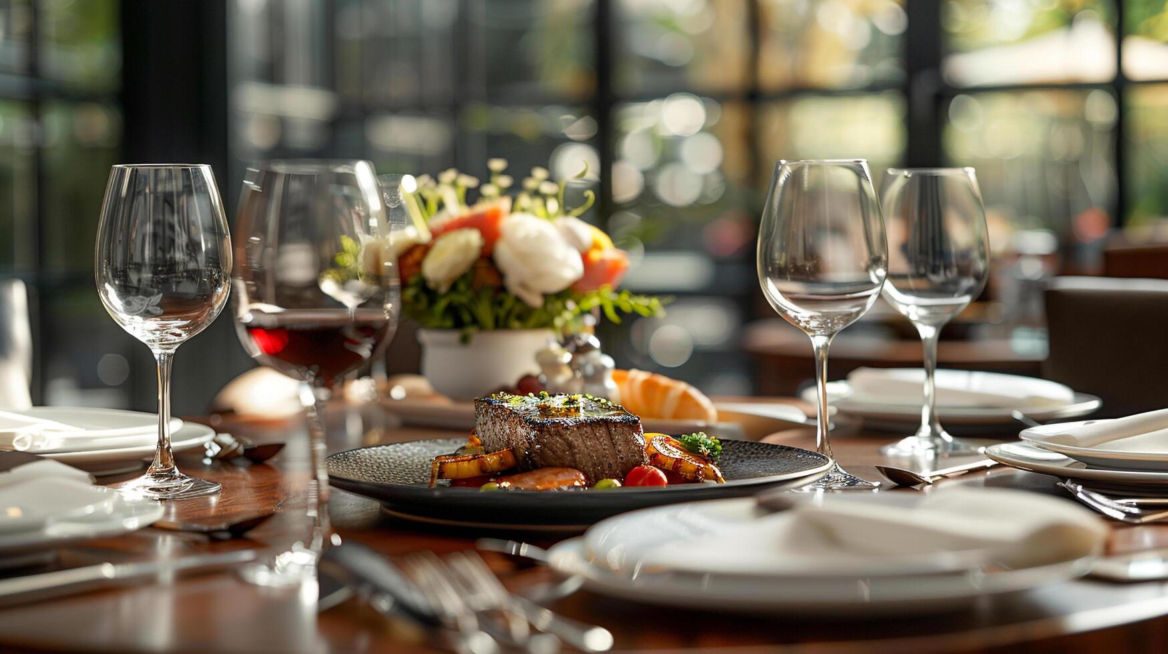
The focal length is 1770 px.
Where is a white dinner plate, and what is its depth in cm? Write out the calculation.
Location: (805, 588)
Edge pixels: (553, 564), (1080, 574)
Size in pixels = √((1080 - 553)² + (574 - 564)²) = 527 px
True size ≈ 24.4 cm
Distance = focal length × true size / size in pixels = 1770 × 24.4 / 527 = 82.0 cm
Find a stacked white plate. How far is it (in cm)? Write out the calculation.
Location: (834, 564)
Edge pixels: (553, 564), (1105, 536)
Size in pixels = √((1105 - 553)² + (564 - 536)²) = 553 px
True size ≈ 26.6 cm
Distance = focal length × true size / size in pixels = 1770 × 26.6 / 553 = 85.1 cm
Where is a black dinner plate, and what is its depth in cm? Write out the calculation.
Location: (551, 508)
Edge pixels: (338, 487), (828, 466)
Size in pixels = √((828 - 338)² + (487 - 466)²) = 490 px
True size ≈ 29.0 cm
Distance = focal length × true size / size in pixels = 1770 × 29.0 / 490 = 104.8 cm
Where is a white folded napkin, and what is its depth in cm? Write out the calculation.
Location: (893, 537)
Edge pixels: (645, 555), (1100, 523)
Size in pixels = √((1100 - 645)² + (555 - 523)²) = 456 px
True size ≈ 22.3 cm
Distance = focal length × true size / size in pixels = 1770 × 22.3 / 456 = 86.6 cm
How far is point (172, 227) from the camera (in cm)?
114.4
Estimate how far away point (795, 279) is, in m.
1.207
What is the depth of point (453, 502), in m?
1.009
